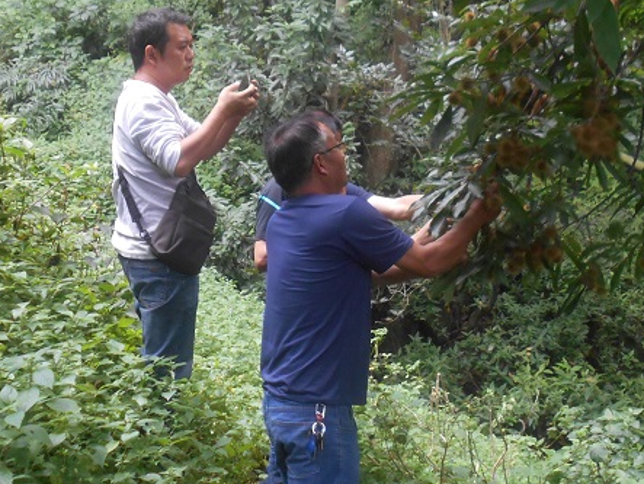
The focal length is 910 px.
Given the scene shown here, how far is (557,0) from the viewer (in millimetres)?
1676

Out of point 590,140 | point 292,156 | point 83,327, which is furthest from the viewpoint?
point 83,327

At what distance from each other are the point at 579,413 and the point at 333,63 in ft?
13.7

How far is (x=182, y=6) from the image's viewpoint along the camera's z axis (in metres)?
11.8

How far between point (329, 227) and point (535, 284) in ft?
2.07

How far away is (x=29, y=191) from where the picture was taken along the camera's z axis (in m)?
4.99

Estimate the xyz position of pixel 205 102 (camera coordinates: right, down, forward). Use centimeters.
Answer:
(-121, -147, 960)

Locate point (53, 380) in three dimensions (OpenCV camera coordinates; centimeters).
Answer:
(-79, 41, 278)

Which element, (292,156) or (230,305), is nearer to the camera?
(292,156)

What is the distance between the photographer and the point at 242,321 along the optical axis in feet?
20.1

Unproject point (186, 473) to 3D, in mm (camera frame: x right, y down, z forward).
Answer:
(-476, 819, 3307)

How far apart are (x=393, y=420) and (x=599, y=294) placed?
60.6 inches

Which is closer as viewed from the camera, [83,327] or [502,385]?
[83,327]

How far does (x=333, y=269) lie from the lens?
2741mm

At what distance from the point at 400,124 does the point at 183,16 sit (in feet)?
17.8

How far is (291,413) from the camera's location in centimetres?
275

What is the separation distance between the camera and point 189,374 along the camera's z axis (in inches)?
149

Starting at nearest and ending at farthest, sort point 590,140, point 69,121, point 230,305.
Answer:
point 590,140, point 230,305, point 69,121

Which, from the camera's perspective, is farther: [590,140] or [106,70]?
[106,70]

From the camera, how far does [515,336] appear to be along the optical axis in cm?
781

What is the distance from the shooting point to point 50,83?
11.8 meters

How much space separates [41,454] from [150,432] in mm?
366

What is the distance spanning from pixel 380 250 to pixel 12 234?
2523mm
